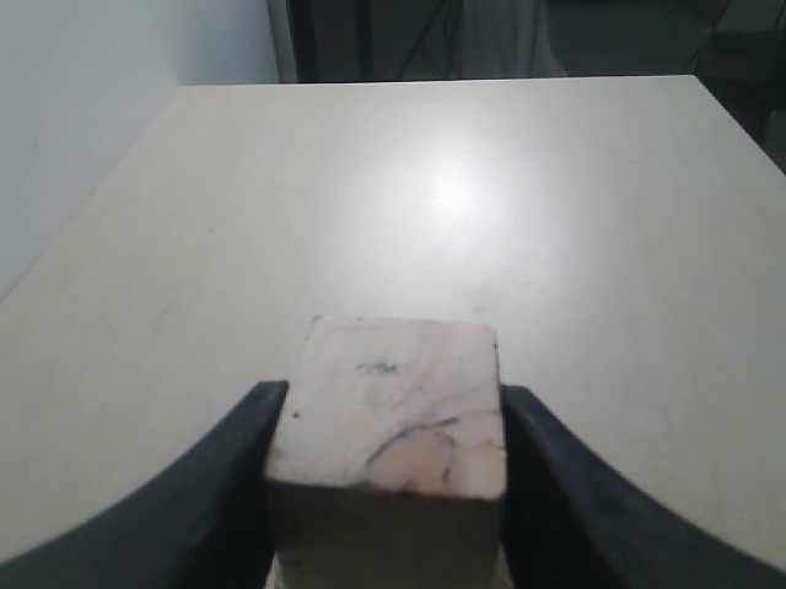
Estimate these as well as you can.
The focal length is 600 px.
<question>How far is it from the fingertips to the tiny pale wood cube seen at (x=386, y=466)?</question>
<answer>My estimate: 2.2 centimetres.</answer>
